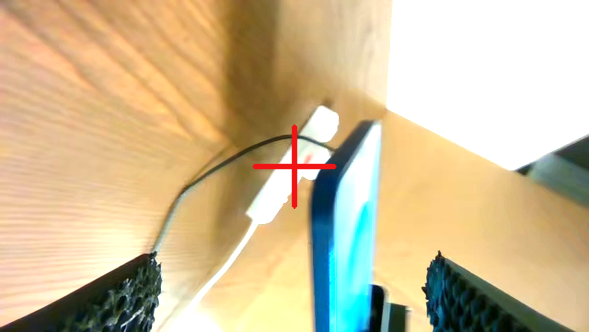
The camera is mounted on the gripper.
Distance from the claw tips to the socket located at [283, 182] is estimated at 36.0 centimeters.
